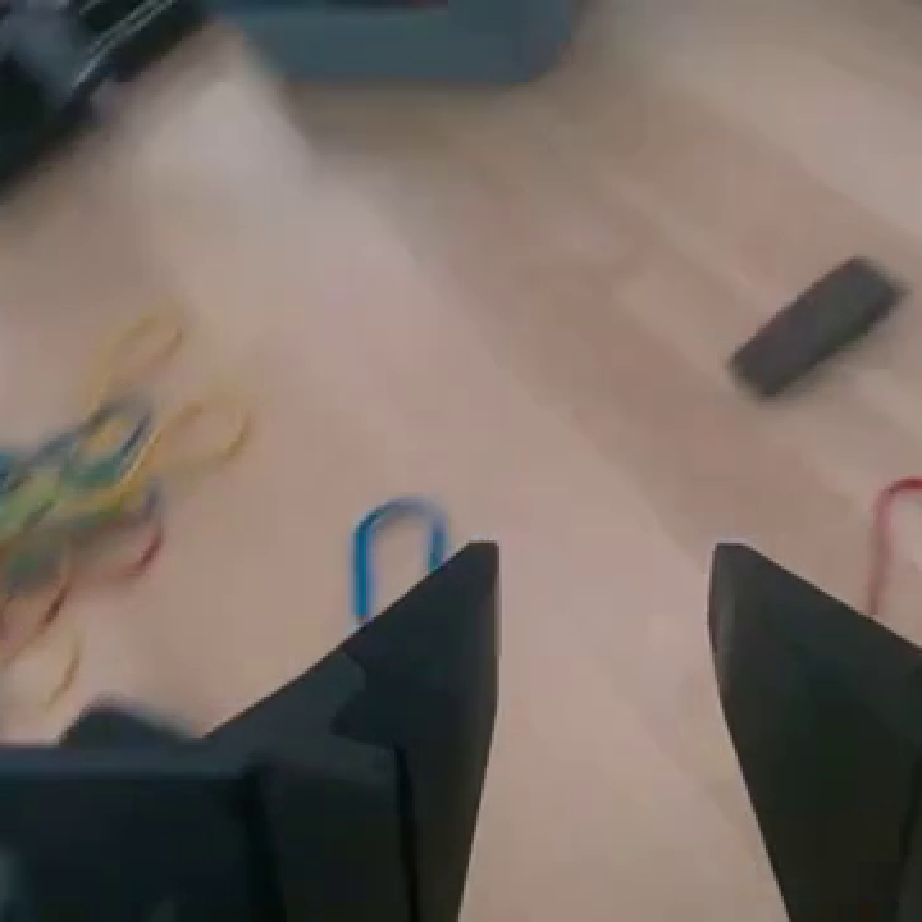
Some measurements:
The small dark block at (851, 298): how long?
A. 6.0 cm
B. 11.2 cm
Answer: A
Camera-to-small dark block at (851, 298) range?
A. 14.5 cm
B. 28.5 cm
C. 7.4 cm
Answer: B
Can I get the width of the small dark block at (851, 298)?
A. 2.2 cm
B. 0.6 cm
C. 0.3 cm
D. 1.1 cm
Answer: A
